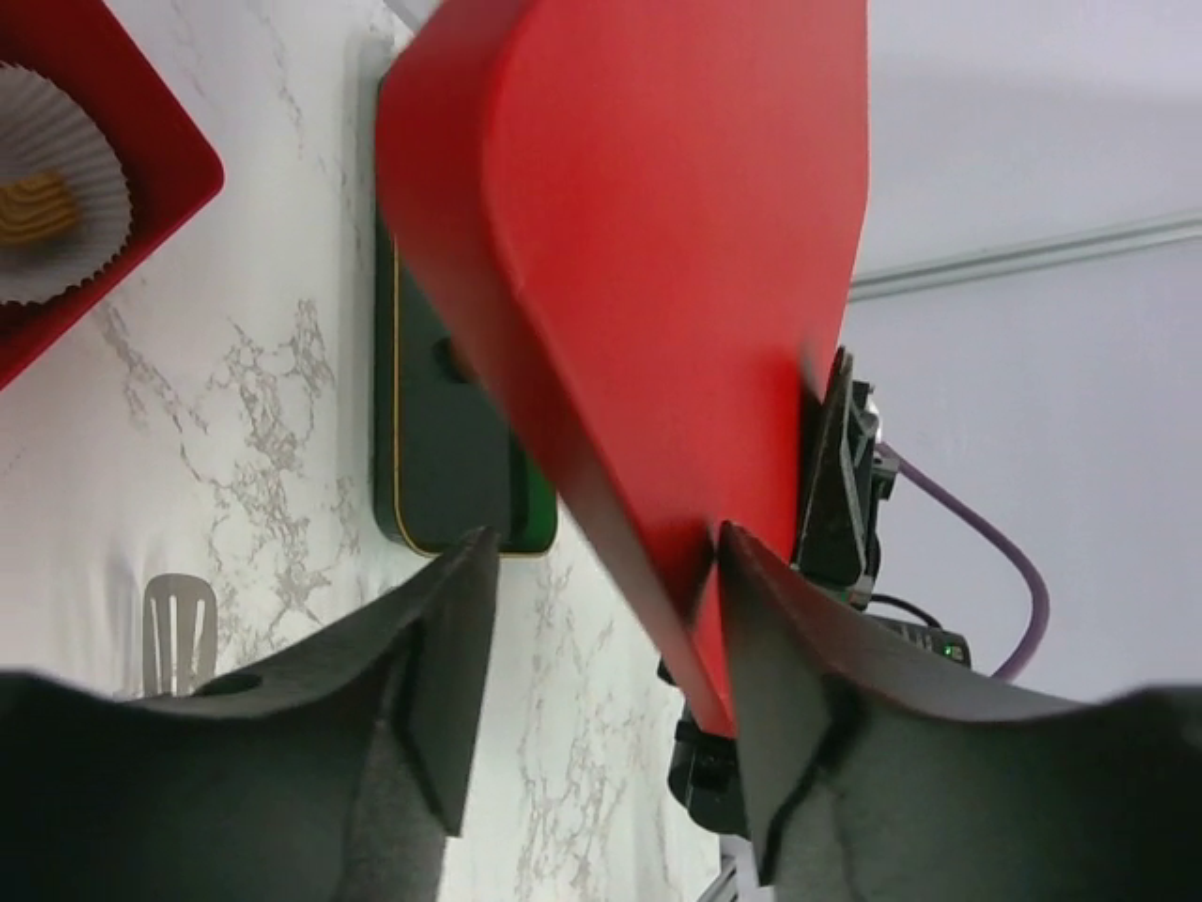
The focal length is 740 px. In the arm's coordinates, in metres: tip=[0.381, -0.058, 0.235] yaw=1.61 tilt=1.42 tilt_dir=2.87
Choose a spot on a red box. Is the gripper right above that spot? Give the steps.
Red box: pixel (72, 42)
Spot straight below the gripper: (603, 545)
Error right in the image ≈ -0.049 m
Error up in the image ≈ 0.179 m
Image right, in the arm's axes = (cos(yaw), sin(yaw)) = (cos(1.61), sin(1.61)) = (-0.039, 0.999)
Image up, in the arm's axes = (-sin(yaw), cos(yaw)) = (-0.999, -0.039)
Move = error right · image right + error up · image up = -0.049 · (-0.039, 0.999) + 0.179 · (-0.999, -0.039) = (-0.177, -0.056) m
New position = tip + move = (0.381, -0.058) + (-0.177, -0.056) = (0.204, -0.114) m
Length of the move = √((-0.177)² + (-0.056)²) = 0.186 m
Lined up (within 0.02 m)? 0.186 ≥ 0.02, so no
